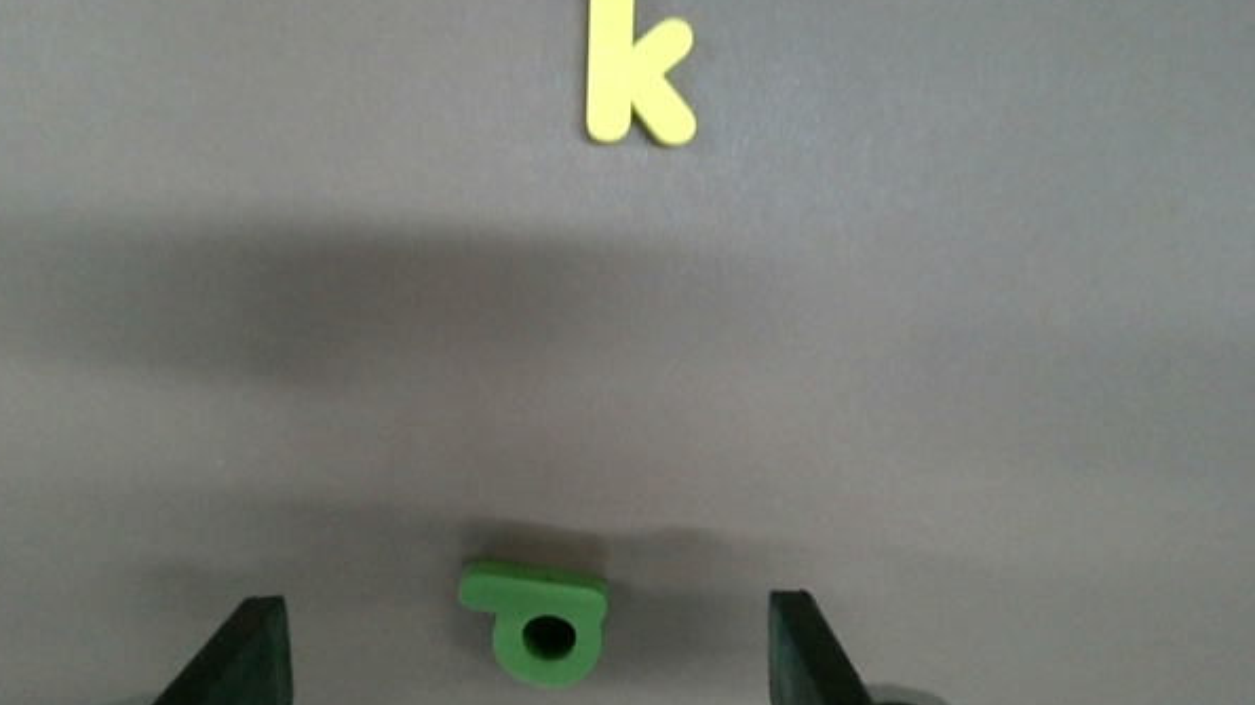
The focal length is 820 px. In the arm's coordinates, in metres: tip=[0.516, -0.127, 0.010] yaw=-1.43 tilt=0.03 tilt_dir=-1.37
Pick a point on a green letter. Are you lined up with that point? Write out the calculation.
Green letter: at (536, 621)
Going straight down, the gripper lands at: (531, 586)
Error right in the picture ≈ 0.000 m
Error up in the picture ≈ -0.011 m
Picture right, in the arm's axes = (cos(yaw), sin(yaw)) = (cos(-1.43), sin(-1.43)) = (0.140, -0.990)
Picture up, in the arm's axes = (-sin(yaw), cos(yaw)) = (0.990, 0.140)
Move = error right × picture right + error up × picture up = 0.000 × (0.140, -0.990) + (-0.011) × (0.990, 0.140) = (-0.011, -0.002) m
Goal = tip + move = (0.516, -0.127) + (-0.011, -0.002) = (0.505, -0.129) m
Length of the move = √((-0.011)² + (-0.002)²) = 0.011 m
Lined up (within 0.02 m)? 0.011 < 0.02, so yes
